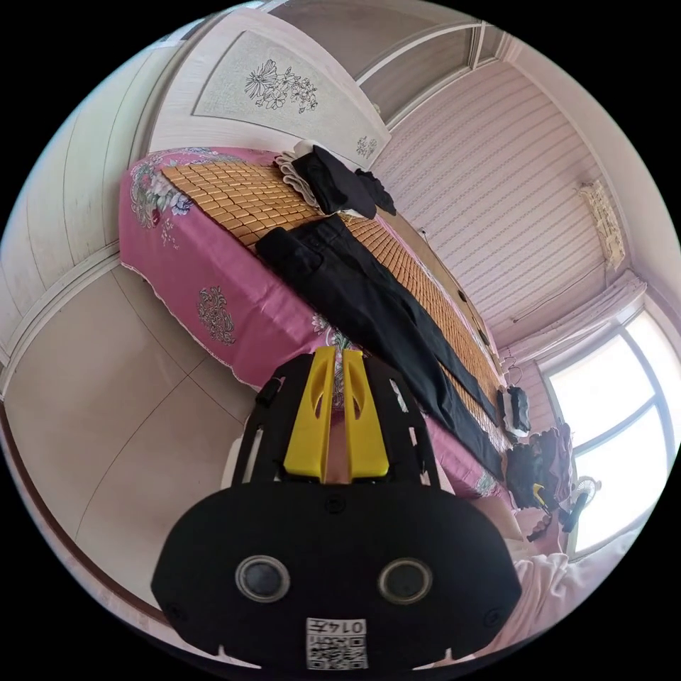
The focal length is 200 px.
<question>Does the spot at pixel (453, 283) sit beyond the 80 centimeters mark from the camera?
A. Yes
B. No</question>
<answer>A</answer>
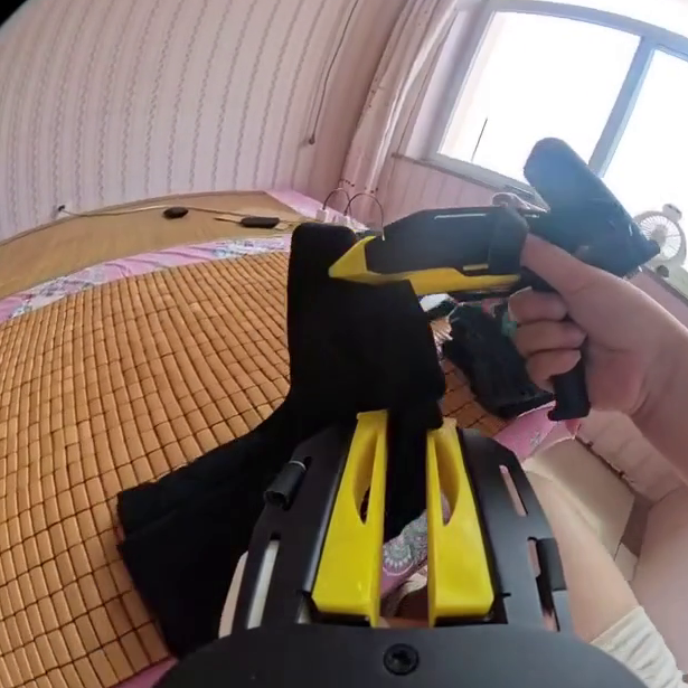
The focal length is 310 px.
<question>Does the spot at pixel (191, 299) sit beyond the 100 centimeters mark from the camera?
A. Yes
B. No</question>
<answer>B</answer>
